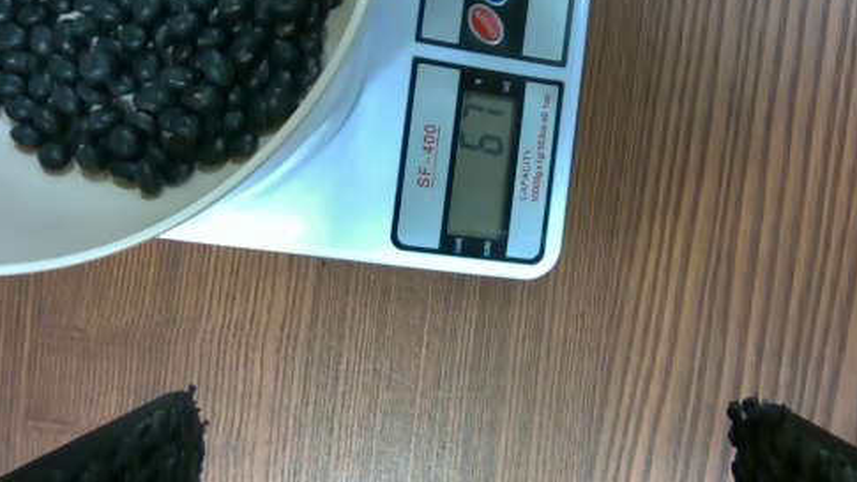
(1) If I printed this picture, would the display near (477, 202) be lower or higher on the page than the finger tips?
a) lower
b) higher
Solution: b
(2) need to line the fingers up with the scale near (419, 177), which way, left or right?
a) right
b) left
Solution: b
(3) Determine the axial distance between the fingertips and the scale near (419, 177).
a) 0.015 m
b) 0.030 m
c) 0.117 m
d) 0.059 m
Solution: c
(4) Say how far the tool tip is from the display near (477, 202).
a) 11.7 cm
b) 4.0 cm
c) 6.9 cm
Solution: a
